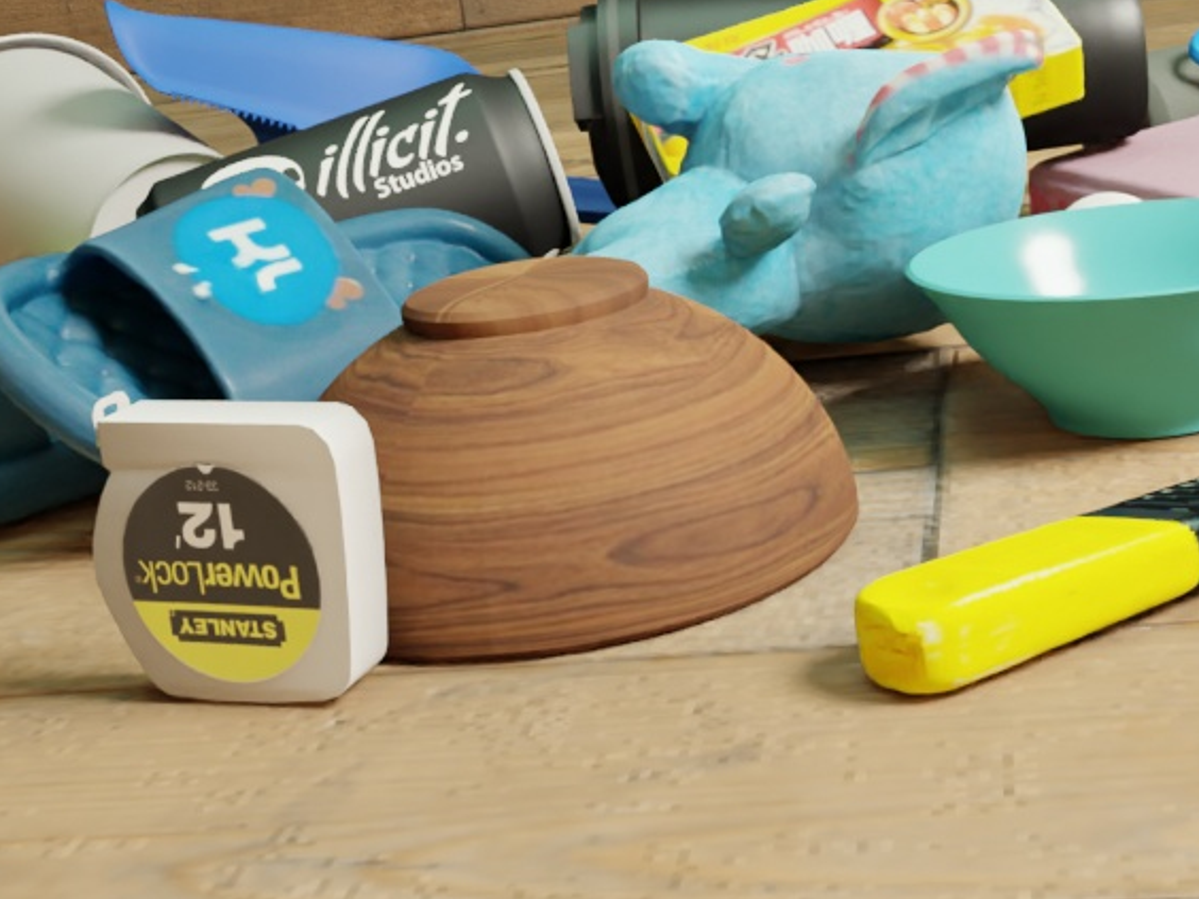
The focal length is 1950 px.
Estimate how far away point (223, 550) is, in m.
0.402
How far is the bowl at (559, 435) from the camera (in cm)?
47.6
